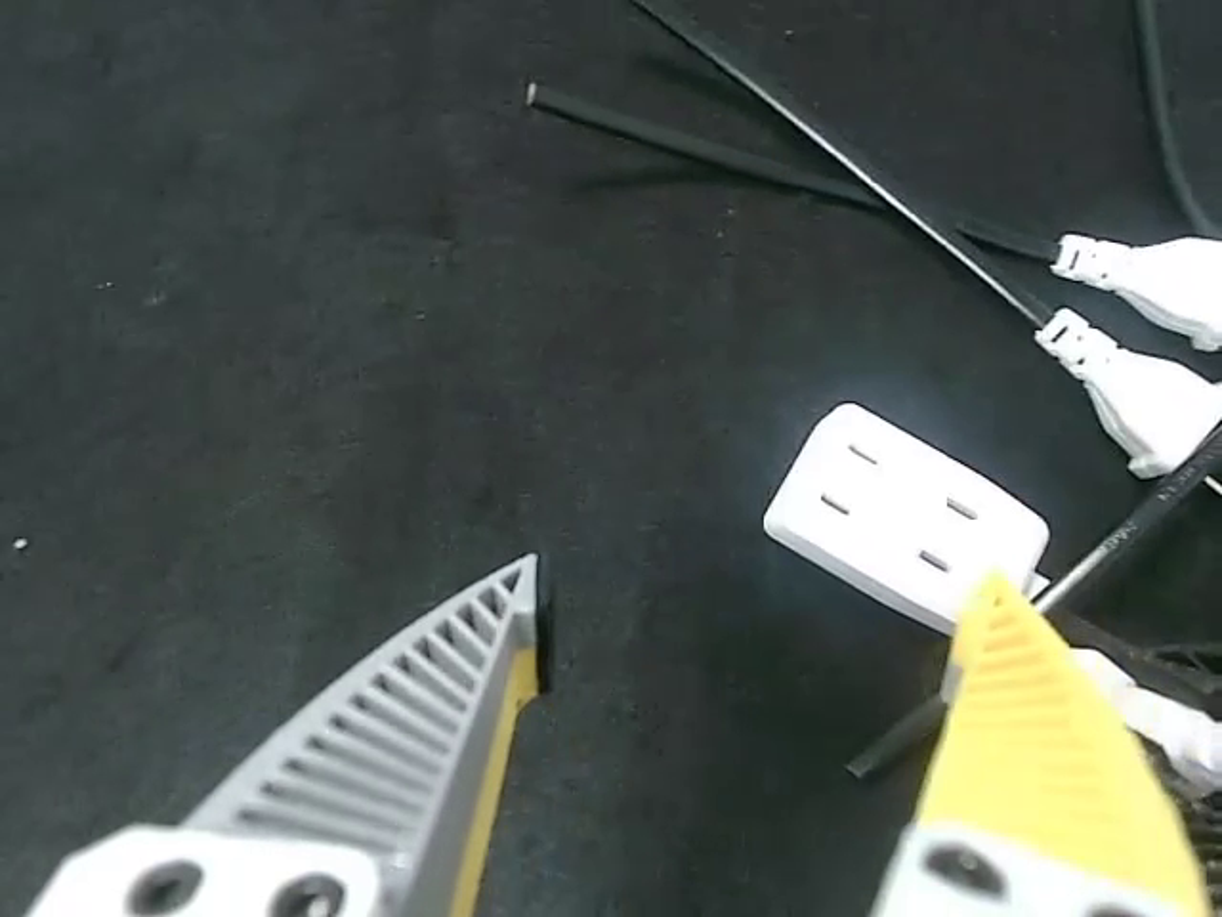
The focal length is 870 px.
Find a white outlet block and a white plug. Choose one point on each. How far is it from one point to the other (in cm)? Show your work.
White outlet block: at (871, 505), depth ~ 17.2 cm
White plug: at (1169, 281), depth ~ 19.1 cm
Offset in the image plane ~ 8.6 cm
Depth offset = 19.1 - 17.2 = 1.9 cm
Straight-line distance = sqrt(offset in the image plane**2 + depth offset**2) = sqrt(8.6**2 + 1.9**2) = 8.8 cm
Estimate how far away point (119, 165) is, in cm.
21.2
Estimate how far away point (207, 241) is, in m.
0.207
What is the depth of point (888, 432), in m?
0.175
